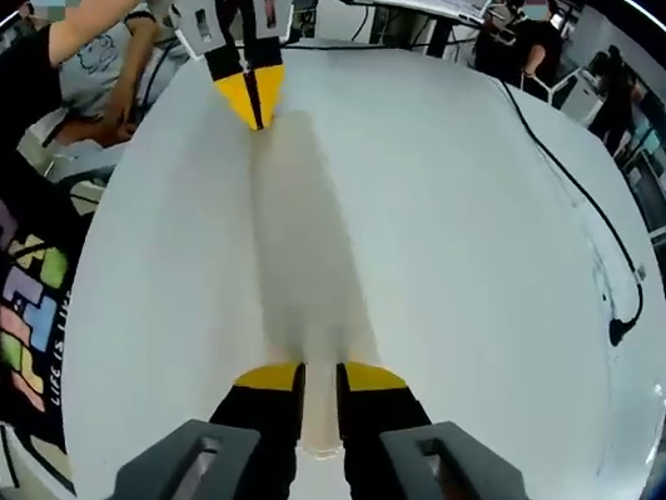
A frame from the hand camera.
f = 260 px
1. What depth does the camera see the spot at (366, 171) at?
A. 8.7in
B. 18.2in
A. 8.7in
2. what depth is the spot at (235, 177) at
A. 11.6in
B. 16.7in
C. 8.0in
C. 8.0in
3. How far is the spot at (209, 317) from me, looking through this camera?
A. 6.1in
B. 9.9in
C. 3.7in
A. 6.1in
4. Straight-line distance, the spot at (366, 171) to the spot at (427, 342)?
A. 9.5in
B. 5.8in
B. 5.8in
